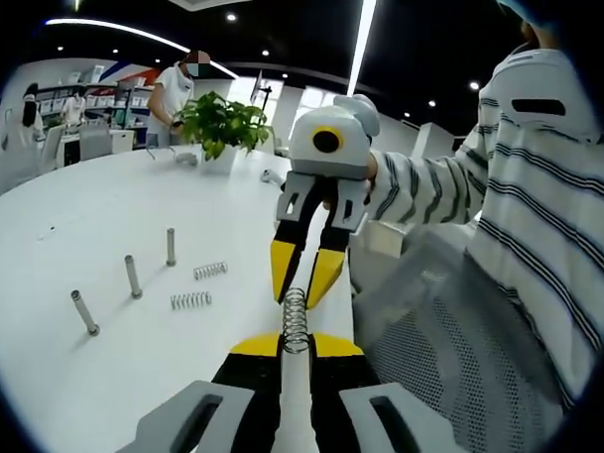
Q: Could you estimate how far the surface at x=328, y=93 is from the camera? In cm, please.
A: 509.2 cm
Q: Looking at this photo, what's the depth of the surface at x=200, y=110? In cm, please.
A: 62.3 cm
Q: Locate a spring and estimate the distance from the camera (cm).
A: x=296, y=313, 13.2 cm
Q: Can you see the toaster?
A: No
